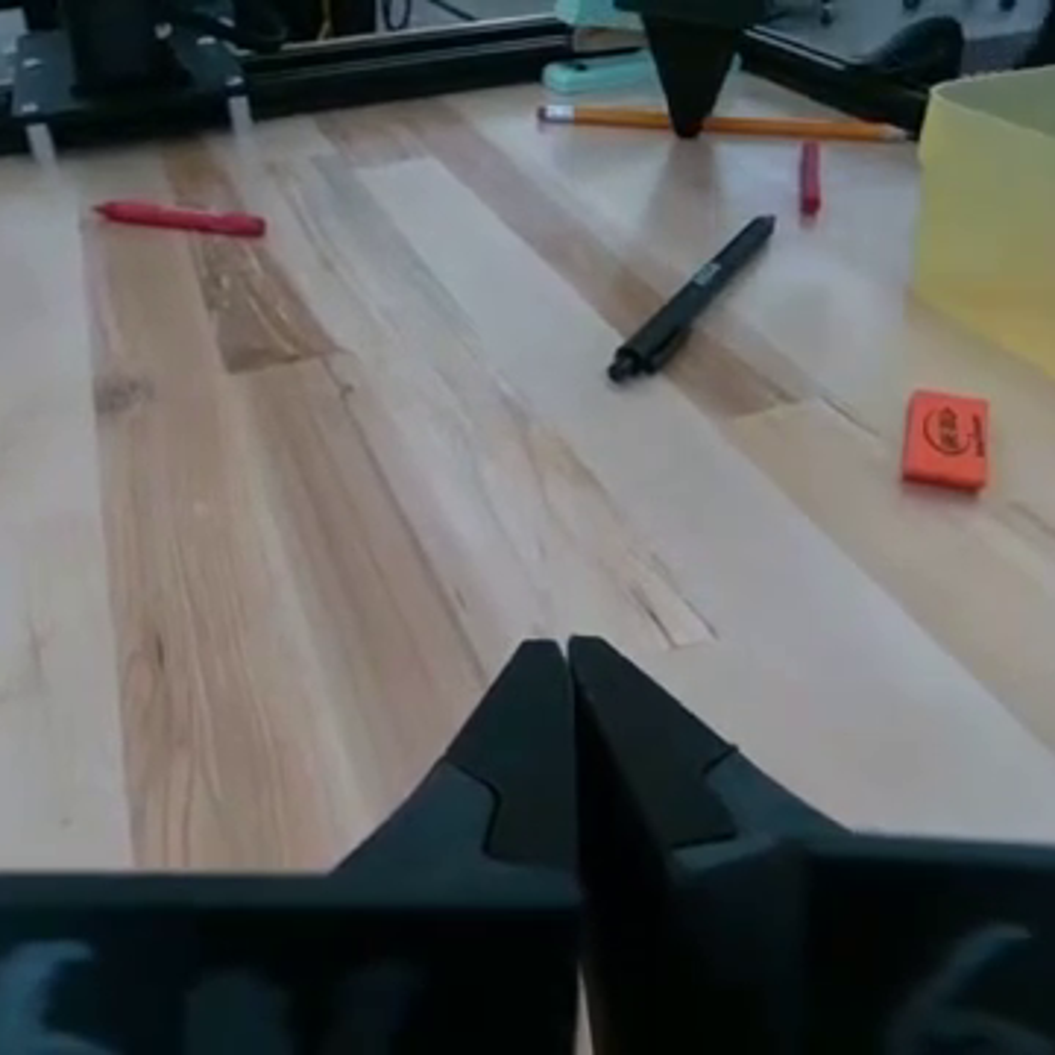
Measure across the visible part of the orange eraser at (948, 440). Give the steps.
Real size ≈ 2.1 cm
Opposite edges: (908, 435), (986, 446)
Size in pixels = √((986 - 908)² + (446 - 435)²) = 79 px
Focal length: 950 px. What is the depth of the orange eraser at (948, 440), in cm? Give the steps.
Distance = focal length · real size / size in pixels = 950 · 2.1 / 79 = 25.3 cm
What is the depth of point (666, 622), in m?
0.223
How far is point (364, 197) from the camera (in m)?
0.444
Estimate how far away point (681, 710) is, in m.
0.084
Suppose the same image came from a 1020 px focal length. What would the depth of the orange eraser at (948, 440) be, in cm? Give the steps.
Distance = focal length · real size / size in pixels = 1020 · 2.1 / 79 = 27.1 cm
